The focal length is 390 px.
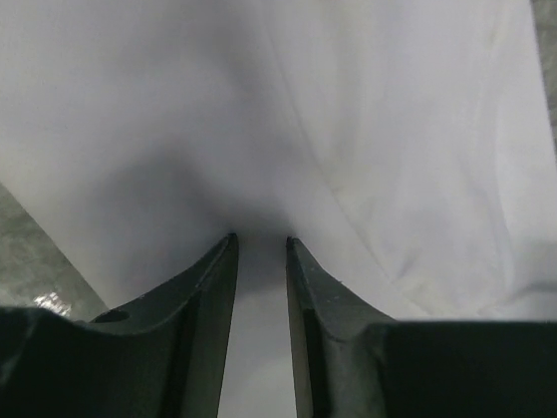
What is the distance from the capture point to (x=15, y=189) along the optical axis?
12.1cm

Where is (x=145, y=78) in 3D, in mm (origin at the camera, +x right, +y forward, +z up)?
(-45, 130, 44)

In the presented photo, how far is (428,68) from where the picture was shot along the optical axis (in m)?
0.17

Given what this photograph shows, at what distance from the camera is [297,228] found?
16.6 centimetres

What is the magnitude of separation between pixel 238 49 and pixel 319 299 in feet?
0.31

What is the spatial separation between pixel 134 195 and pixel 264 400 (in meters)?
0.13

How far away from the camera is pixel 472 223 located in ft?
0.69

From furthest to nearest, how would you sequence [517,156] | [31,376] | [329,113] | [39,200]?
[517,156]
[329,113]
[39,200]
[31,376]

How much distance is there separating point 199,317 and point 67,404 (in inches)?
1.82

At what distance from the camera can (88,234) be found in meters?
0.14

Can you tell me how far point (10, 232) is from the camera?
0.404 ft

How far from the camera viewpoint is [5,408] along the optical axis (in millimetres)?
31

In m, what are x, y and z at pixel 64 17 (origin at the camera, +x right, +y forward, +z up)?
(-0.066, 0.117, 0.059)

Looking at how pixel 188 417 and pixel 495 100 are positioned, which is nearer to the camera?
pixel 188 417

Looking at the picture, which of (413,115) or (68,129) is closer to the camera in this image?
(68,129)

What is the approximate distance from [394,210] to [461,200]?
0.04m

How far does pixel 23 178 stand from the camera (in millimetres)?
122

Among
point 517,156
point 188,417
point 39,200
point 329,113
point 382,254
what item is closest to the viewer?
point 188,417

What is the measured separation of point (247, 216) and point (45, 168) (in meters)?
0.07

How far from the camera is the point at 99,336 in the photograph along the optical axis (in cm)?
4.2

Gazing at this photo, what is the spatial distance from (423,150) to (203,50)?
10.9cm

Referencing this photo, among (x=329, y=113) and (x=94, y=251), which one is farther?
(x=329, y=113)

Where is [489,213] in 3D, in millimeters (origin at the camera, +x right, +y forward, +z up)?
(119, 219, -3)
